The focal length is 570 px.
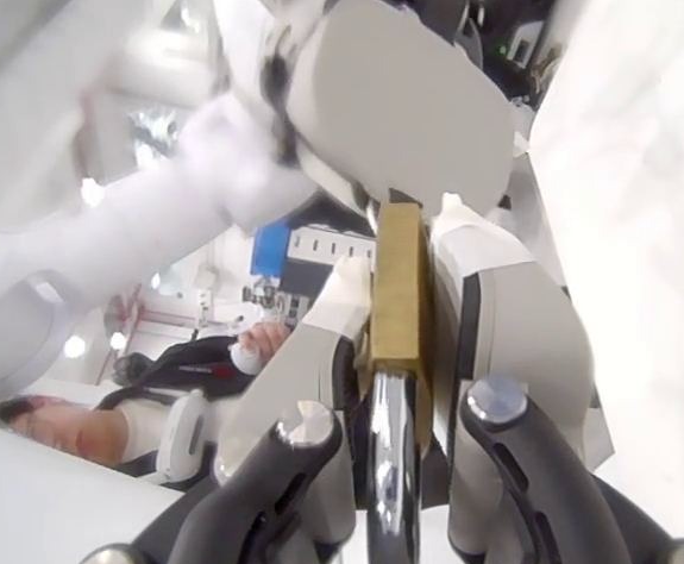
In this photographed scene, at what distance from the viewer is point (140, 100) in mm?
5537

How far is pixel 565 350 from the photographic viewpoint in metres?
0.091

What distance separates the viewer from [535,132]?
549 mm

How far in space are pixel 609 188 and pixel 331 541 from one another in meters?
0.366

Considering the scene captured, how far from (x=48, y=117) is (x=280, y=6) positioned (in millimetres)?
5272

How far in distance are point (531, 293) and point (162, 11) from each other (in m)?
6.099

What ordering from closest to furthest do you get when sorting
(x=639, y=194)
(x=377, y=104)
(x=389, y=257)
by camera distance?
(x=389, y=257) < (x=377, y=104) < (x=639, y=194)

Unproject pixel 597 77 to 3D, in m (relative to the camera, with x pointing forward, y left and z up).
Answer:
(0.430, -0.202, 0.162)

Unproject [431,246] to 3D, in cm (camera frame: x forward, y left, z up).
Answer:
(11.7, -1.8, 0.7)

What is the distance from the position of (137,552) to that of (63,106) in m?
5.470

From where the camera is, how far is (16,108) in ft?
15.413

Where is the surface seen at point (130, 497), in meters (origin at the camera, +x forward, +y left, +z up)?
(0.394, 0.138, -0.142)

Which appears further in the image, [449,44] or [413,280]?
[449,44]

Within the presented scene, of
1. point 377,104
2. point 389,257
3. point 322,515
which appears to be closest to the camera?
point 322,515

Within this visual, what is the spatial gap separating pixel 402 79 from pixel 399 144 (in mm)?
16

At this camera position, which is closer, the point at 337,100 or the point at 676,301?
the point at 337,100

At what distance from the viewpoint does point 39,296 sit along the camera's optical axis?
1.658 feet

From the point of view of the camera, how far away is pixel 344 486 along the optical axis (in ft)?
0.275

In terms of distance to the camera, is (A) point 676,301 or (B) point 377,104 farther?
(A) point 676,301

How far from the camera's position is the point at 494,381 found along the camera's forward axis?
83 millimetres

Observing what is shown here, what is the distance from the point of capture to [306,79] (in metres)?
0.125

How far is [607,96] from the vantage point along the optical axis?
408mm

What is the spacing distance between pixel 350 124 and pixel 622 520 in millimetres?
93
